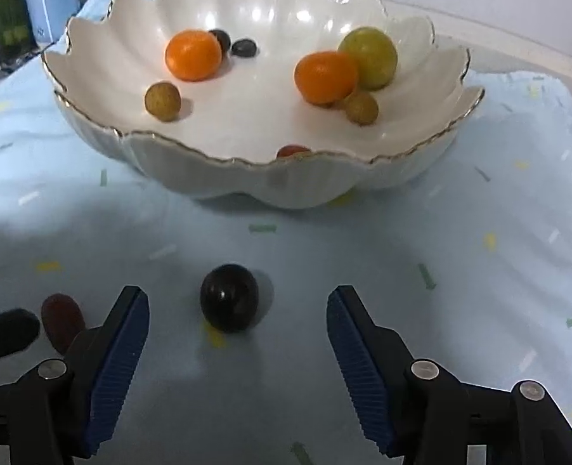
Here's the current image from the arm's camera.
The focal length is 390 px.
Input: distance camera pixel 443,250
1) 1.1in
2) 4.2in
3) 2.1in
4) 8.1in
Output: 4)
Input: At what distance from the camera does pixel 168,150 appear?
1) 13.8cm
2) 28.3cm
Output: 1)
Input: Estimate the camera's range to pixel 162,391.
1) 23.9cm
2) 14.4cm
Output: 2)
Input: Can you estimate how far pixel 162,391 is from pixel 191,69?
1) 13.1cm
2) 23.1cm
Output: 2)
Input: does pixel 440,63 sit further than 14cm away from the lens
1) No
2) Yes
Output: 2)
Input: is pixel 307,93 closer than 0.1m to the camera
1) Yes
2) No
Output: 2)
